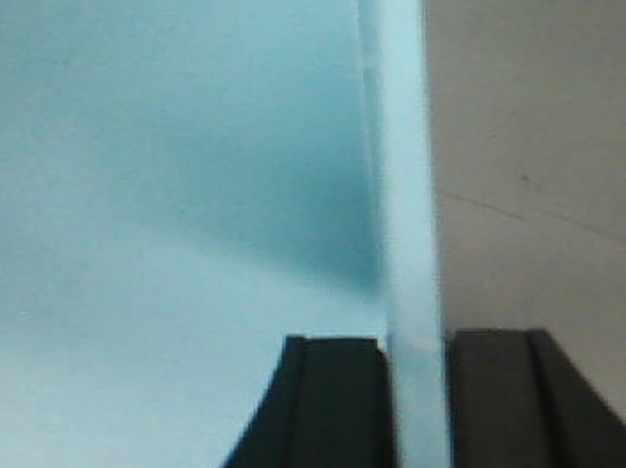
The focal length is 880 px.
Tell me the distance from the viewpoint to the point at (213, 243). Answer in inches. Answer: Around 7.5 in.
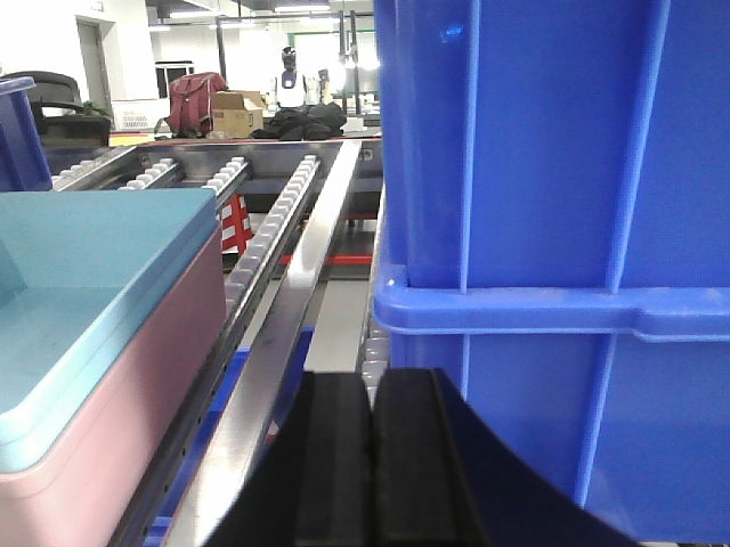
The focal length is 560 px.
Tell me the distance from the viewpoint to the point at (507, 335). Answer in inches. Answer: Around 10.4 in.
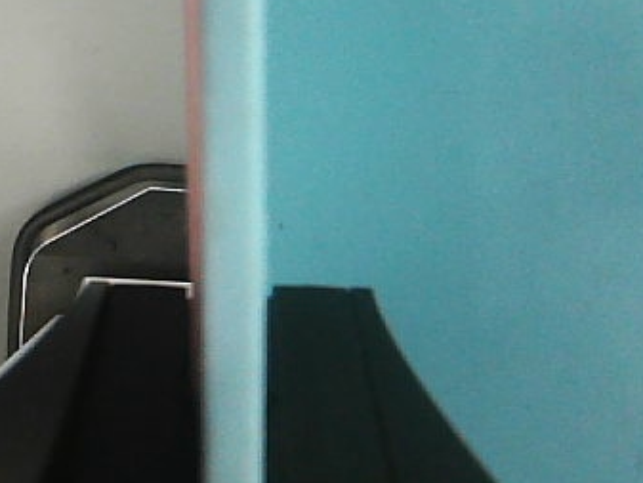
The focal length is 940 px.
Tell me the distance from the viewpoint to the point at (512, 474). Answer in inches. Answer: Around 7.8 in.
